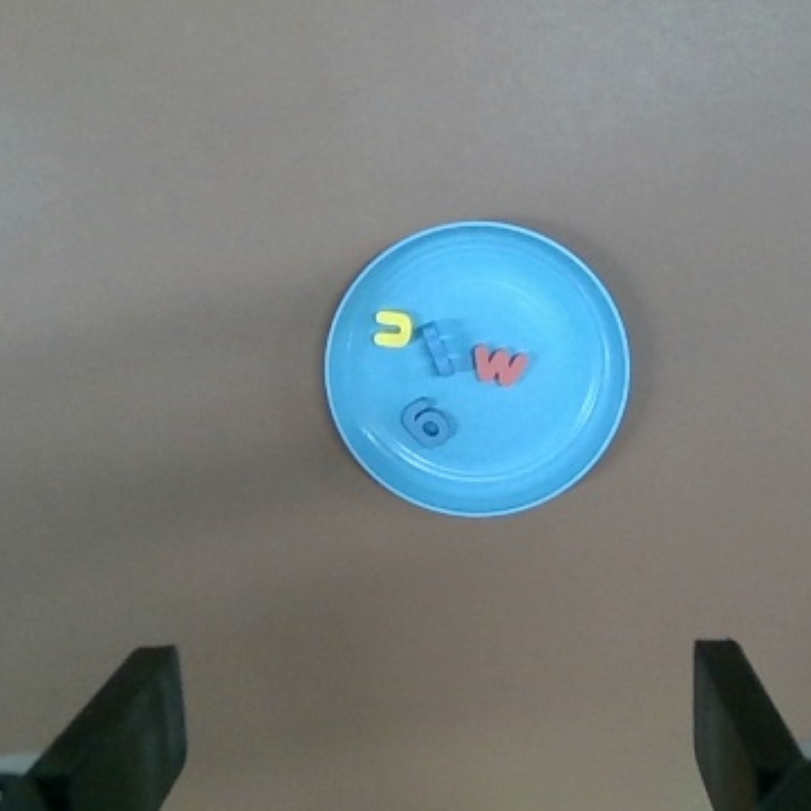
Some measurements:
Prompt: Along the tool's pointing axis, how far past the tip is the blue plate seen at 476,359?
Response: around 42.0 cm

